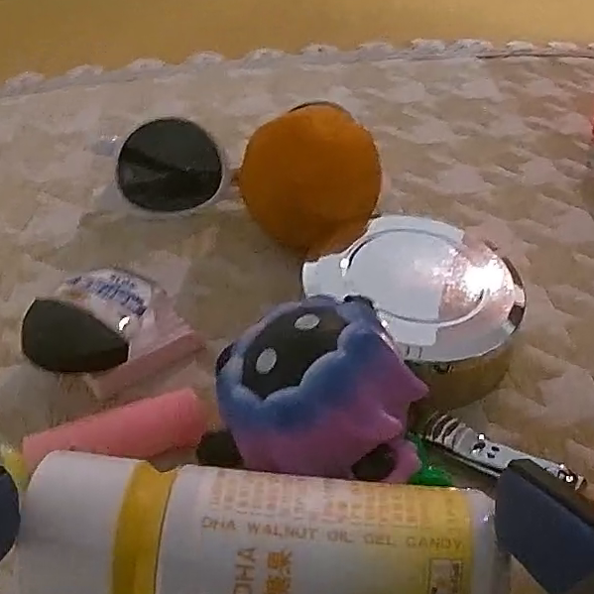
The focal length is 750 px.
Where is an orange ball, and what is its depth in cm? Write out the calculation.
Location: (310, 175)
Edges: (248, 212), (377, 147)
Apparent size = √((377 − 248)² + (212 − 147)²) = 144 px
True size ≈ 5.3 cm
Depth = focal length × true size ÷ apparent size = 750 × 5.3 ÷ 144 = 27.6 cm
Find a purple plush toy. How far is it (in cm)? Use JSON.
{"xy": [315, 388], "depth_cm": 17.8}
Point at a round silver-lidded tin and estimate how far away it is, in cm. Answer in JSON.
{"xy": [415, 289], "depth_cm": 23.5}
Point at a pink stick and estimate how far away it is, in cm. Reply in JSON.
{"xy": [117, 427], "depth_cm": 20.2}
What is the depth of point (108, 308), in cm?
22.6
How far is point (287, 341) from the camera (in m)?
0.188
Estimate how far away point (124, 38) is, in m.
0.442
